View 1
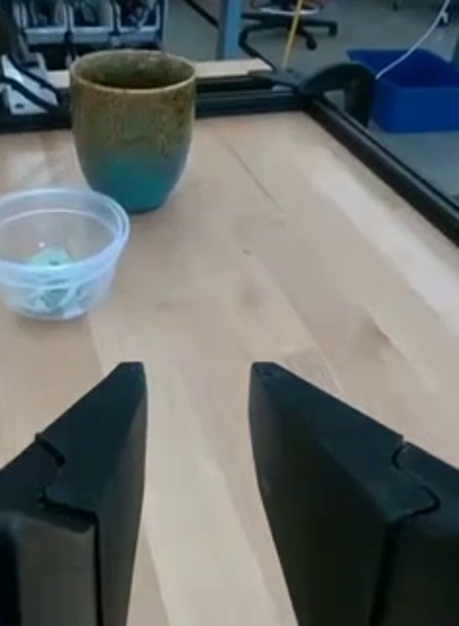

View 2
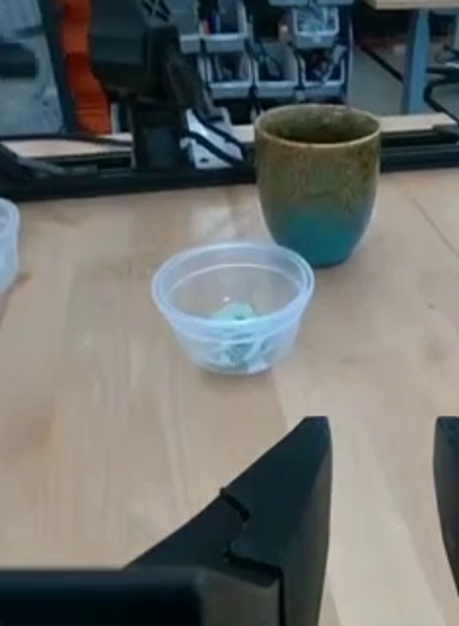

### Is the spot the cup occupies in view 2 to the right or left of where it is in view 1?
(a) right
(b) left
a

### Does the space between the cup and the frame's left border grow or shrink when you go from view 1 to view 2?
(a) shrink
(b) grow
b

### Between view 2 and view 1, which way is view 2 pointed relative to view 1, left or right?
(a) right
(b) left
b

